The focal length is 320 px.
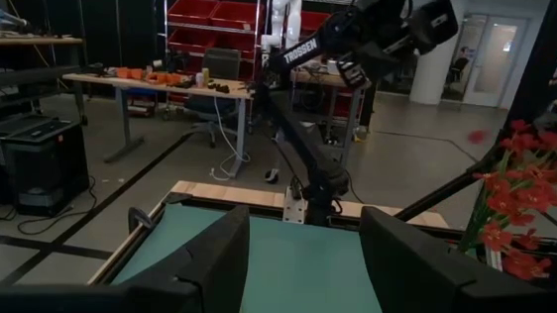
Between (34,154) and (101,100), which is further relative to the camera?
(101,100)

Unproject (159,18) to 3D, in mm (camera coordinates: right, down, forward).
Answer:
(-1626, -1883, 4417)

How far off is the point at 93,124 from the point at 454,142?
4.977m

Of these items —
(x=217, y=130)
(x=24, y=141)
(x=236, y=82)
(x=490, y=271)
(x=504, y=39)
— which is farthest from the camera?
(x=504, y=39)

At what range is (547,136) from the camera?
0.541m

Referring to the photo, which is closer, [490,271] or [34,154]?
[490,271]

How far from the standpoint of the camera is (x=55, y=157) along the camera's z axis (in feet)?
7.305

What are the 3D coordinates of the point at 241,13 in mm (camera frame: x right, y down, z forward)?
(-494, -1908, 4330)

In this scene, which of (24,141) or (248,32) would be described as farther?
(248,32)

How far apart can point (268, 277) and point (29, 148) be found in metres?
2.204

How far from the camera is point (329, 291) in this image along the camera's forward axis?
1.925 ft

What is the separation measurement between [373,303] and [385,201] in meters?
2.407

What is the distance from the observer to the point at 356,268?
0.652 metres

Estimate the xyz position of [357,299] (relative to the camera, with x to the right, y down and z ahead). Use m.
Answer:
(0.144, 0.261, 0.574)

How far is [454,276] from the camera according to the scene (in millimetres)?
61

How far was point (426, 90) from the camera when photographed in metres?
5.416

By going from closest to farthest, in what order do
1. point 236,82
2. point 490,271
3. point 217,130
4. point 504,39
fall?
point 490,271 < point 236,82 < point 217,130 < point 504,39

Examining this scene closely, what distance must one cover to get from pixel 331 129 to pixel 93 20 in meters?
3.450

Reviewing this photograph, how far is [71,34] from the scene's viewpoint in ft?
14.096

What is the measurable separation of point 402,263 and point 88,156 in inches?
146.39

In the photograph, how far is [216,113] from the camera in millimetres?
3490

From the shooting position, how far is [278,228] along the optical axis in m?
0.763

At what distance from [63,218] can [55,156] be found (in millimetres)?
436
